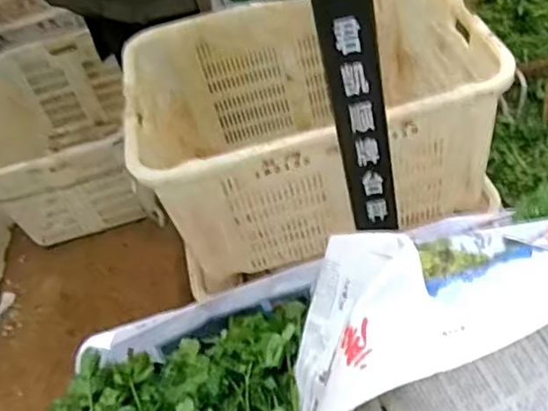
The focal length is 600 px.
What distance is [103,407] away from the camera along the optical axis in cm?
56.6

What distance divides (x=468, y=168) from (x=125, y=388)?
0.79 m

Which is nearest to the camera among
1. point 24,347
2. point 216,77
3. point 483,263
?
point 483,263

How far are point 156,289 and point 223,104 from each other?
2.176 feet

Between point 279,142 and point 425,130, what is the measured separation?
25.8 cm

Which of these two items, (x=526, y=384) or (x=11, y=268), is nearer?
(x=526, y=384)

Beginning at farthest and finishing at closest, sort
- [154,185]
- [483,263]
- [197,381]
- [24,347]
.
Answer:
[24,347], [154,185], [197,381], [483,263]

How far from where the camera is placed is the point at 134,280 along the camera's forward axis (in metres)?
1.79

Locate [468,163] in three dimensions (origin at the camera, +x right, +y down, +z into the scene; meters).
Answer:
(0.371, -0.081, 1.123)

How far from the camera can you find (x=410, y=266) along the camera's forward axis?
48.6 cm

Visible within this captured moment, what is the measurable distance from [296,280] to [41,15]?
1966 millimetres

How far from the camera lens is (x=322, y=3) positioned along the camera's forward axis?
65.4 centimetres

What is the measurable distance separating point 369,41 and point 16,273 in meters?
1.42

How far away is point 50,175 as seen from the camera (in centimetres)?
171.1

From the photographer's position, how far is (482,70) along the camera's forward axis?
3.579 feet

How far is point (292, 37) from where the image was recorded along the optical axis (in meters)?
1.36

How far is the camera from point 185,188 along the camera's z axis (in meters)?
1.00

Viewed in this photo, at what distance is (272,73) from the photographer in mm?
1403

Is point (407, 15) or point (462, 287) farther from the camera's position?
point (407, 15)

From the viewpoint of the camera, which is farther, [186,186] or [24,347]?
[24,347]

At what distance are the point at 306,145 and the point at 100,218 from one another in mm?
989

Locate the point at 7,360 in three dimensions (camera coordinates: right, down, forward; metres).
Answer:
(-0.676, 0.391, 1.580)

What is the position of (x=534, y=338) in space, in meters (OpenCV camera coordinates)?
(0.223, 0.114, 0.508)
